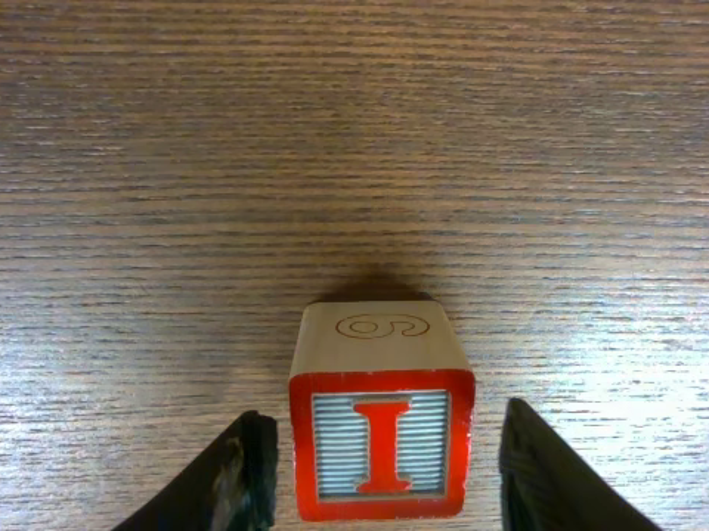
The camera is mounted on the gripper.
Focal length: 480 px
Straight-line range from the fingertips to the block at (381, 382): 23 mm.
